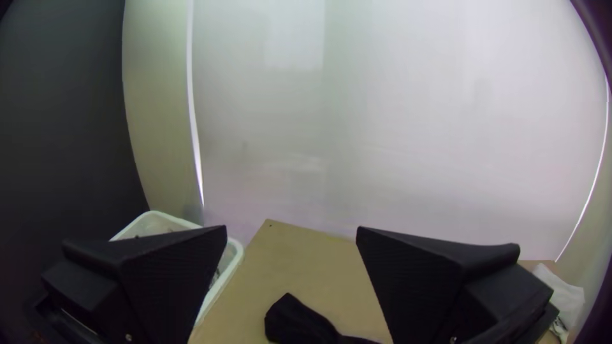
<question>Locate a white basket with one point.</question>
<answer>(x=236, y=256)</answer>
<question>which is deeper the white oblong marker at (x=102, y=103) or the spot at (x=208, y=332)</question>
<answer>Not found</answer>
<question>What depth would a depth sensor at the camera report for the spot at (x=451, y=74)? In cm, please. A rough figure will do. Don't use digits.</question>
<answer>Forty-one centimetres</answer>
